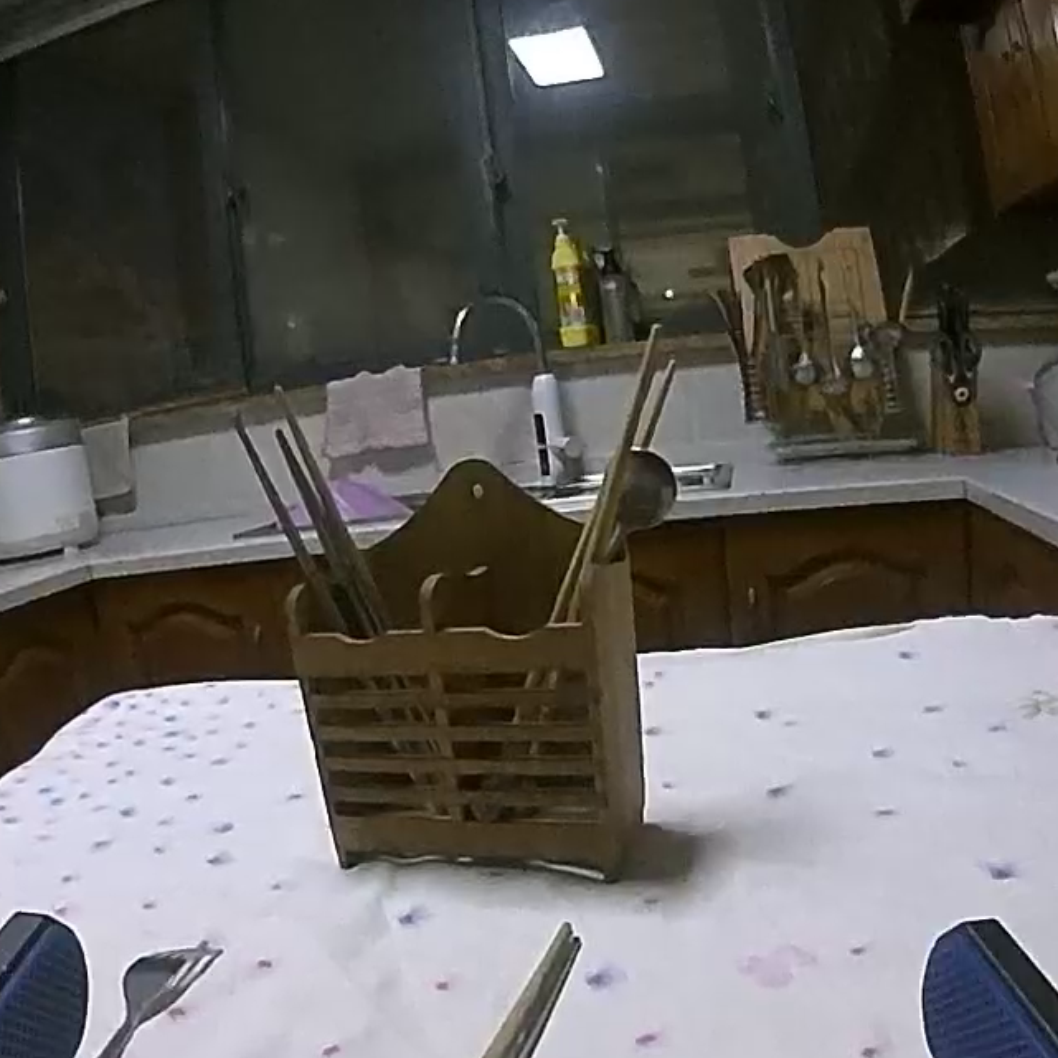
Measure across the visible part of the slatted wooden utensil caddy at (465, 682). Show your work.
Physical size ≈ 18.9 cm
Edge pixels: (453, 468), (475, 859)
Size in the image = √((475 − 453)² + (859 − 468)²) = 392 px
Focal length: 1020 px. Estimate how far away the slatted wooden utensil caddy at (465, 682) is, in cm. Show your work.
Distance from the camera = focal length × physical size / size in the image = 1020 × 18.9 / 392 = 49.2 cm
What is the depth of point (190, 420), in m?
2.205
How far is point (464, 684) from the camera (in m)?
0.448
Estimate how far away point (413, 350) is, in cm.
219.9
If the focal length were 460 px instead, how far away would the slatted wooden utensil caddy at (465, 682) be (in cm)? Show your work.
Distance from the camera = focal length × physical size / size in the image = 460 × 18.9 / 392 = 22.2 cm
